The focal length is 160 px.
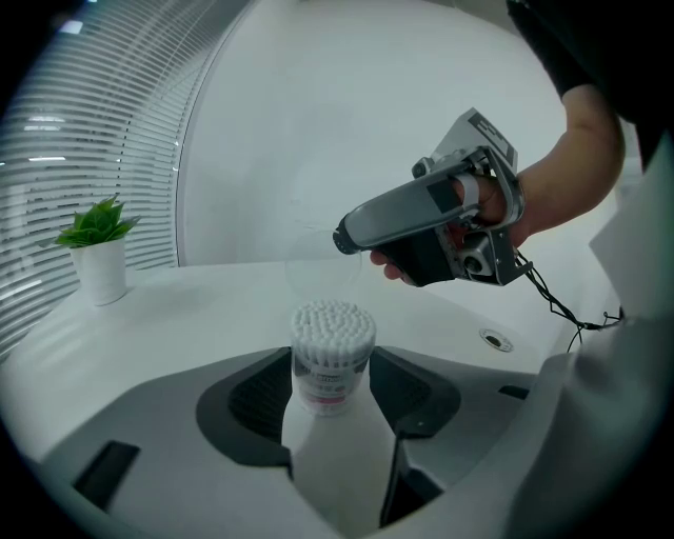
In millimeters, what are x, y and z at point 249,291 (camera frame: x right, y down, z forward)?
(-167, 41, 280)

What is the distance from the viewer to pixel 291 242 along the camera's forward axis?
0.659 meters

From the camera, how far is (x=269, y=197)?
24.42 inches

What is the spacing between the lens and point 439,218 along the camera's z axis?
0.264 feet

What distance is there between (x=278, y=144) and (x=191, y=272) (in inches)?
23.63

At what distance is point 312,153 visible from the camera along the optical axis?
0.544 metres

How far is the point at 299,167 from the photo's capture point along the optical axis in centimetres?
56.8

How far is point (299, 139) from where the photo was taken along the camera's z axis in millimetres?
534

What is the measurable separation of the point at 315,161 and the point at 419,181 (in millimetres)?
617

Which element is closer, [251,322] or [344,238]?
[344,238]

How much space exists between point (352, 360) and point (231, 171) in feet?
2.674

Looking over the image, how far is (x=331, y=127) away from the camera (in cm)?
50.3

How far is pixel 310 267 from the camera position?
1.518ft

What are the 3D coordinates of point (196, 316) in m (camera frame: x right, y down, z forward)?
(-0.198, 0.067, 0.177)

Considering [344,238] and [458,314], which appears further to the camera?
[458,314]

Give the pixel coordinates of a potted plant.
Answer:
[97, 225]

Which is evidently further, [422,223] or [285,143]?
[285,143]

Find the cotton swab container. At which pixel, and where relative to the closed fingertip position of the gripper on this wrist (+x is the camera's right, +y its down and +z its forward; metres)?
(332, 353), offset (-0.010, -0.010, -0.033)

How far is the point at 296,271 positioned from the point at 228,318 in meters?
0.243
